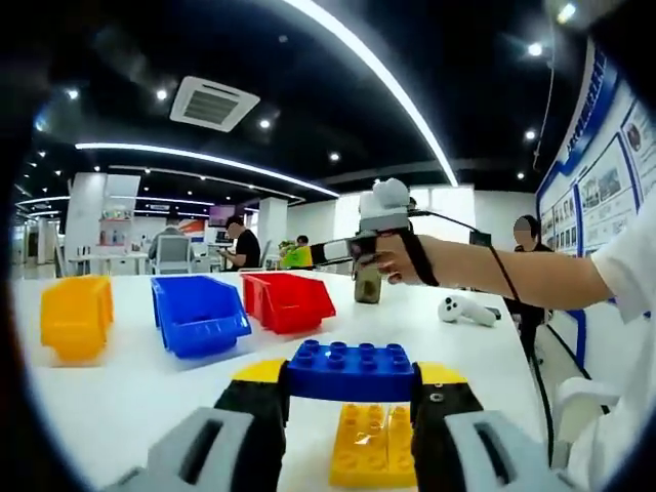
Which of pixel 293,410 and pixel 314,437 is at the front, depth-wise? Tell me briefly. Pretty sure it's pixel 314,437.
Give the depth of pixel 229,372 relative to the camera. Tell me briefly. Somewhere near 0.19 m.
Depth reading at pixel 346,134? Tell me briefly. I'd estimate 3.07 m.
